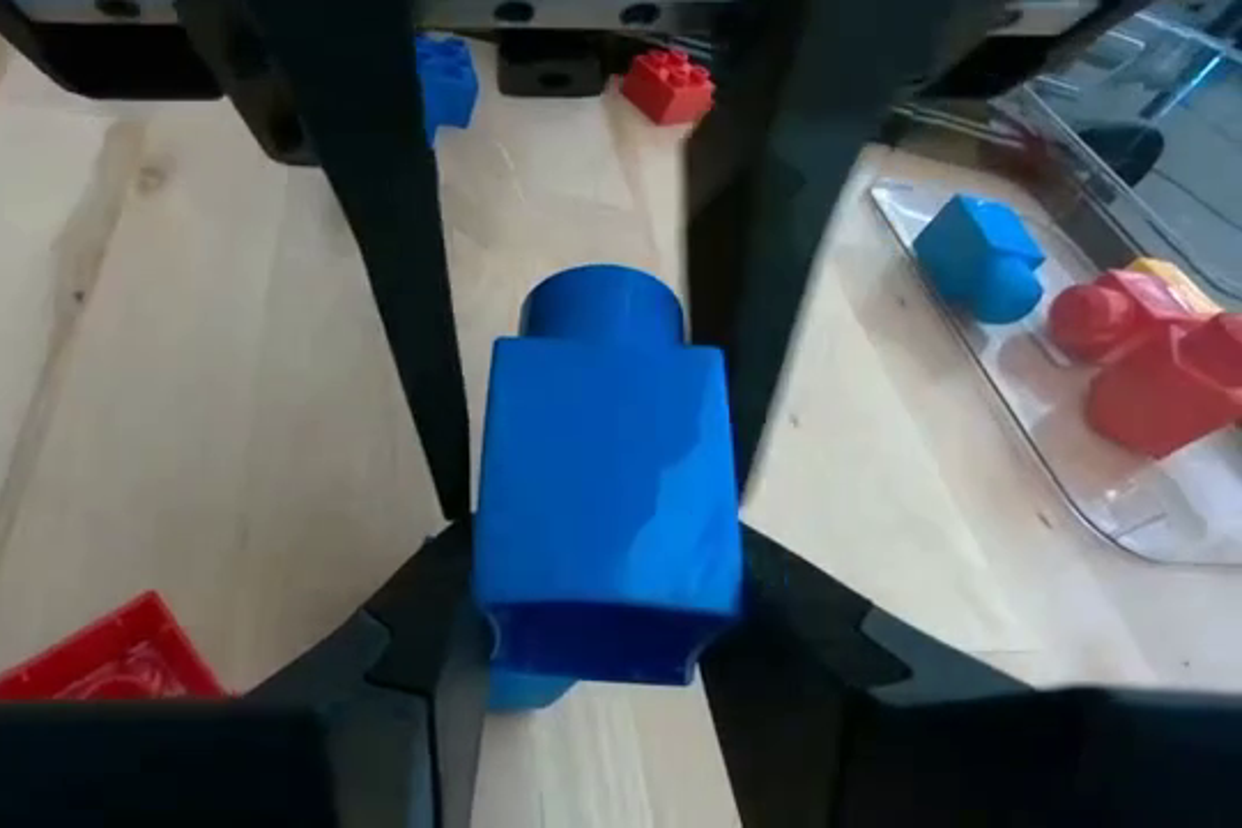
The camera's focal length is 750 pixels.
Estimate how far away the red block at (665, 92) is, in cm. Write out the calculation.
Actual size ≈ 3.5 cm
Endpoints: (649, 115), (688, 61)
Size in the image = √((688 − 649)² + (115 − 61)²) = 67 px
Distance = focal length × actual size / size in the image = 750 × 3.5 / 67 = 39.2 cm
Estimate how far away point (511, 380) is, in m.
0.10
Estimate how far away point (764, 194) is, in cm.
10.6
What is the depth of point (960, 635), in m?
0.22
